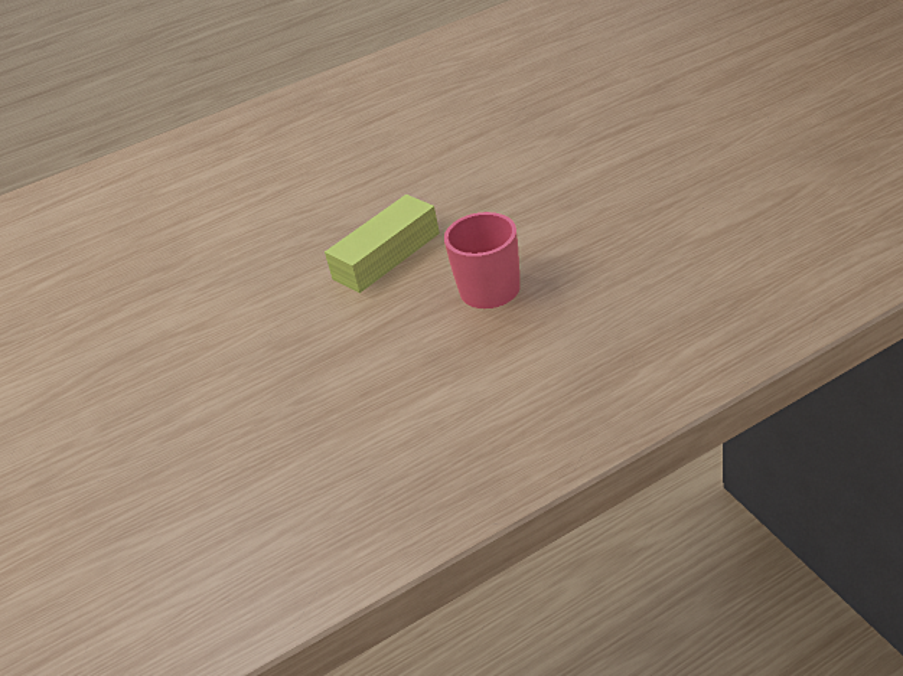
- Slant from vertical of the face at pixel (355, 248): 90°
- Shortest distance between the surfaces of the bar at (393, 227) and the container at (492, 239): 1.9 inches
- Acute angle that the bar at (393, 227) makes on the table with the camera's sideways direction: 47°
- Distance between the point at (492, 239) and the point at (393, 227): 2.8 inches
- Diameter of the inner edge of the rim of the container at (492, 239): 1.6 inches
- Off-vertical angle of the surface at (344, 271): 0°
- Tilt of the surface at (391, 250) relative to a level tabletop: 90°
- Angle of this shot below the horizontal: 41°
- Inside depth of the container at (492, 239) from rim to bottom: 1.4 inches
